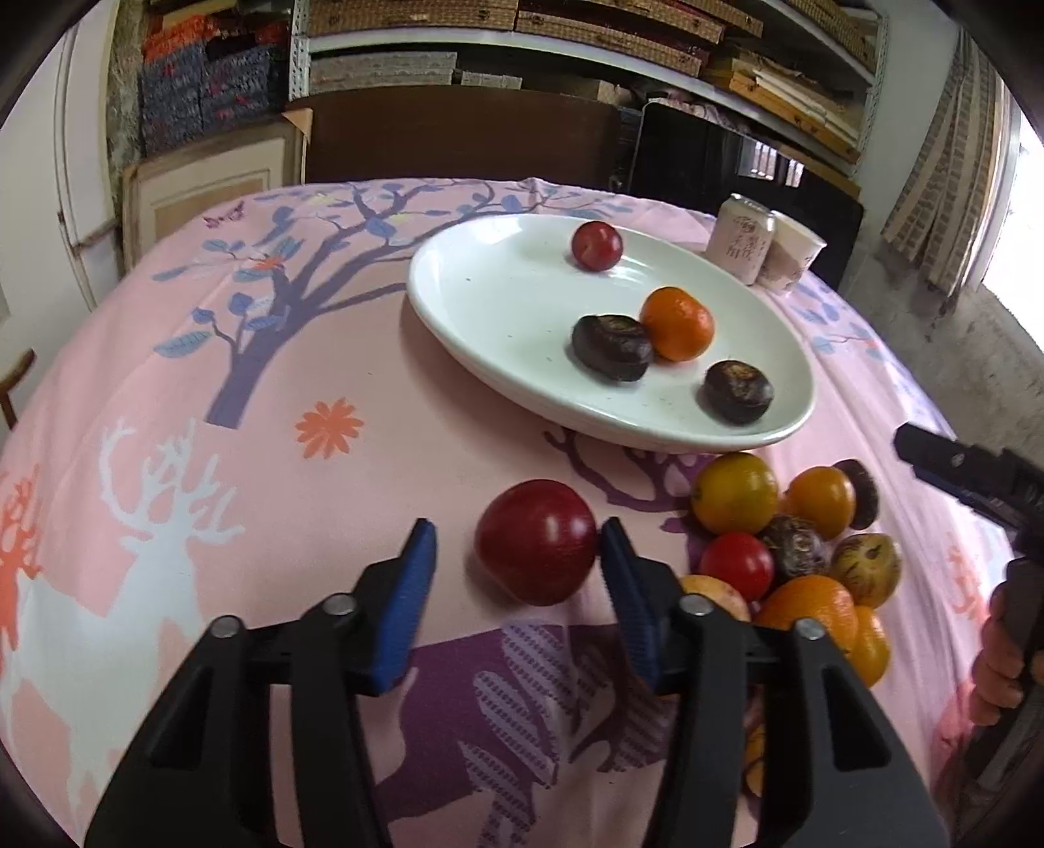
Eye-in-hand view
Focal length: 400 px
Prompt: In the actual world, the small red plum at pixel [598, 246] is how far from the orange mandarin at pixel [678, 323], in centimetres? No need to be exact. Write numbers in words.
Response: twelve centimetres

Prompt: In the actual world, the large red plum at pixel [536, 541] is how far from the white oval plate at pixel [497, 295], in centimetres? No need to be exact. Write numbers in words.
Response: eighteen centimetres

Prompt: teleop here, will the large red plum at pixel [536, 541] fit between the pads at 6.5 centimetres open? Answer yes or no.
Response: yes

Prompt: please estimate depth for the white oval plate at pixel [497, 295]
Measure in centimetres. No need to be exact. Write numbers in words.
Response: twenty-five centimetres

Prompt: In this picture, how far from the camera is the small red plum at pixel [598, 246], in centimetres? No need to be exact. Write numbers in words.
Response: twenty-eight centimetres

